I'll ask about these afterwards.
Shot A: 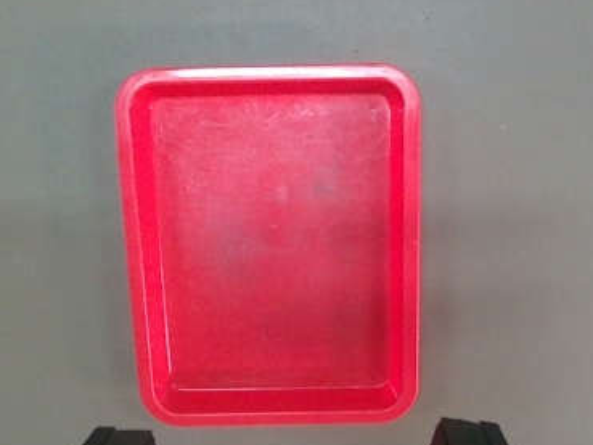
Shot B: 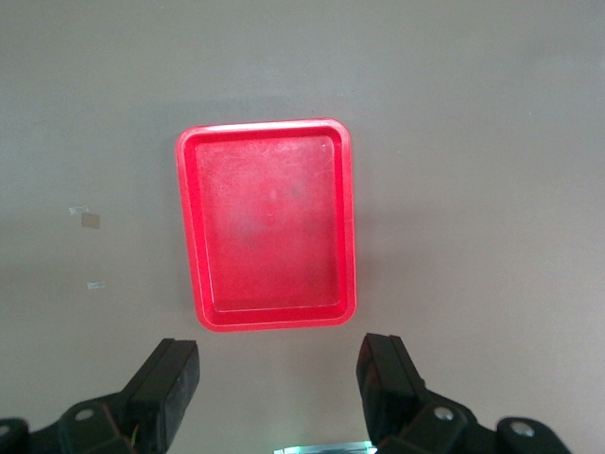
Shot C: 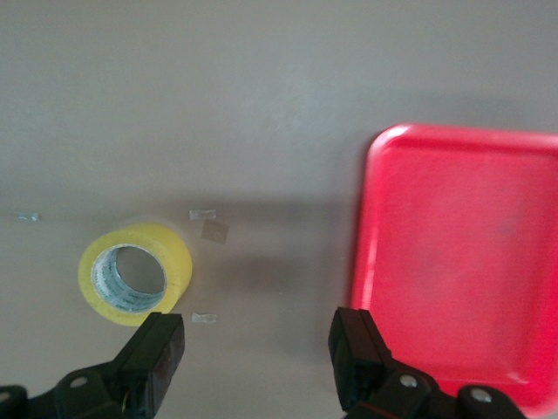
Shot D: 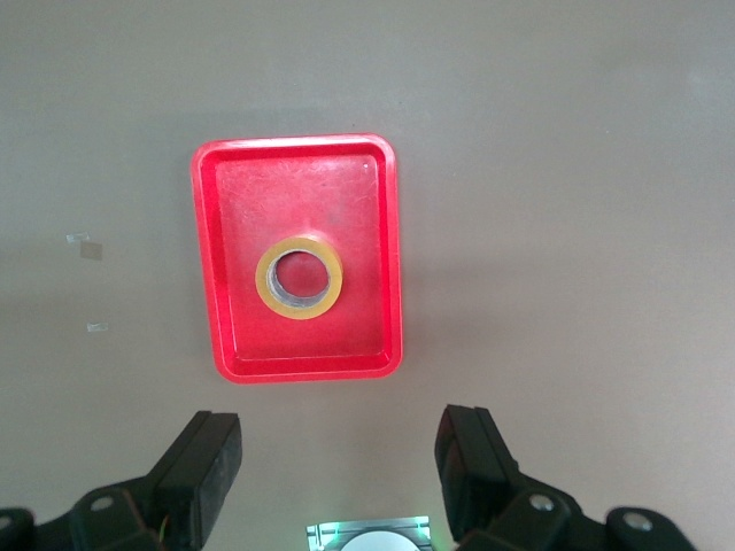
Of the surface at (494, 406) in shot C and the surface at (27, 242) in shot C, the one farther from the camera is the surface at (27, 242) in shot C.
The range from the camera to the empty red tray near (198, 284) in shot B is 595 mm.
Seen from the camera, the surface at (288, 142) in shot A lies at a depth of 572 mm.
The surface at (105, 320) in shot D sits 639 mm from the camera.
